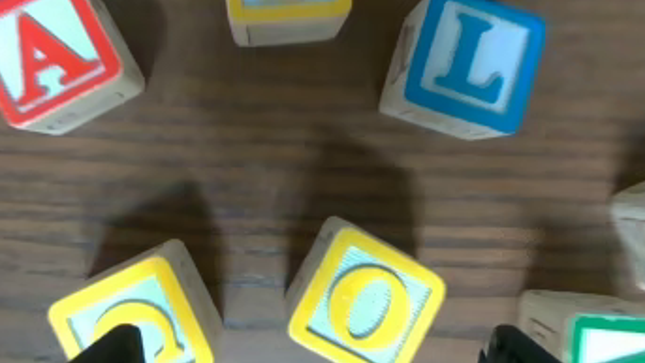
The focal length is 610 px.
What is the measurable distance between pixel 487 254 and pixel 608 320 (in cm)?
3.7

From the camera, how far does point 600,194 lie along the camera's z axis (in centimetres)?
18.3

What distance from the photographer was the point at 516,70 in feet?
0.485

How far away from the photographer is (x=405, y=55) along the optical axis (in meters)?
0.156

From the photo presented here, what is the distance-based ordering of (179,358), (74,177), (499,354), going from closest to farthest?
1. (499,354)
2. (179,358)
3. (74,177)

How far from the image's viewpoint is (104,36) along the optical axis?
13.8cm

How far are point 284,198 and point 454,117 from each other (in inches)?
2.12

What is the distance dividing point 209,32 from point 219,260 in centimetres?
6.4

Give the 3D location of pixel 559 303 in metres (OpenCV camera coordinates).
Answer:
(0.062, 0.032, 0.163)

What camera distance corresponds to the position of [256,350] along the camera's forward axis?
0.174 m

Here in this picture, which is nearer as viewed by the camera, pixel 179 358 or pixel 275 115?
pixel 179 358

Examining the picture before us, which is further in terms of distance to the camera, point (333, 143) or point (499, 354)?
point (333, 143)

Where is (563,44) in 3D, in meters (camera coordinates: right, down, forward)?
(0.071, -0.041, 0.180)

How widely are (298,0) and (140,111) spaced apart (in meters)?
0.057

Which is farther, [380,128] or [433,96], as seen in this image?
[380,128]

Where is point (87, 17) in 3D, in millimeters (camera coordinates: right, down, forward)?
(-54, -38, 138)

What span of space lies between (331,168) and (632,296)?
97 mm

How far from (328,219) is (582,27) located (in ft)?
0.311

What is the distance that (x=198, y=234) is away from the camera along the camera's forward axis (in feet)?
0.562

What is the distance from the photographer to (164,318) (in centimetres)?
14.1

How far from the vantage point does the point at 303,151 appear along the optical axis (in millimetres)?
174

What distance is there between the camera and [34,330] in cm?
16.8

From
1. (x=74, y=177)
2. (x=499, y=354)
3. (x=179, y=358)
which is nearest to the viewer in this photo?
(x=499, y=354)
